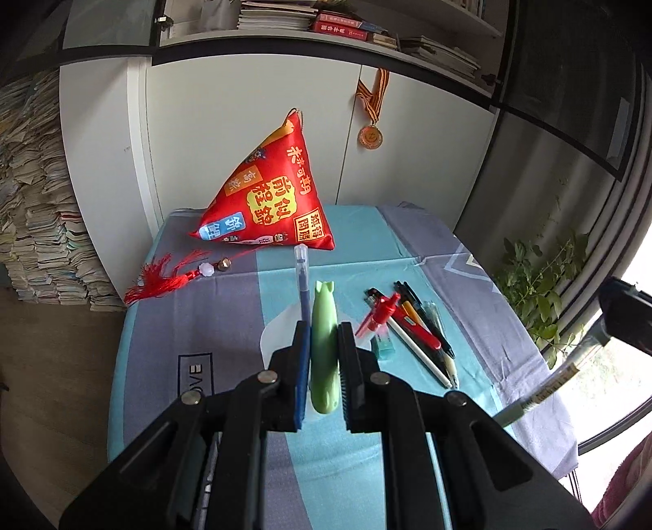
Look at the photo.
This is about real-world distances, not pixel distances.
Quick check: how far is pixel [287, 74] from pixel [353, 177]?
34.4 centimeters

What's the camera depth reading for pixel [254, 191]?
28.5 centimeters

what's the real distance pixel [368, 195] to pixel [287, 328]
64.0 centimeters

